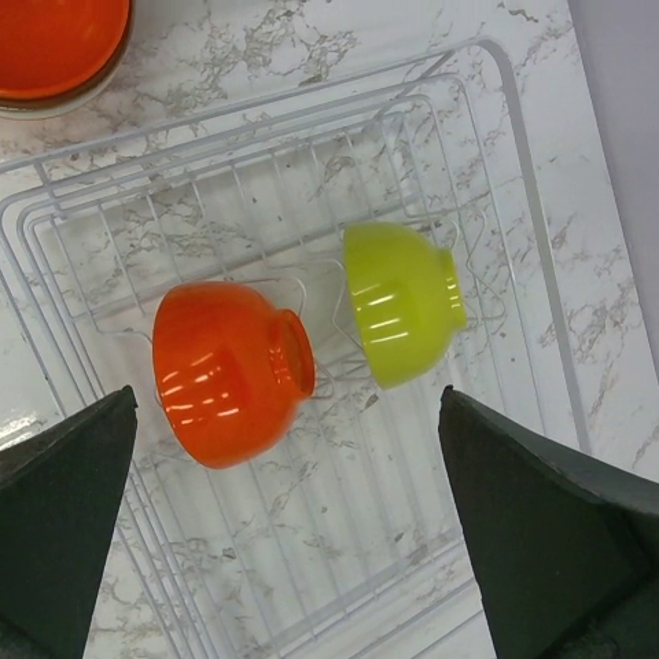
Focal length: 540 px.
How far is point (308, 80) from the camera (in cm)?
39.2
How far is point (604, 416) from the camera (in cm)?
54.6
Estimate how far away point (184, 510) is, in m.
0.39
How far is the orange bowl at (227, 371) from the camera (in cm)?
29.9
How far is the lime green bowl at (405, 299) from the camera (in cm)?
33.6
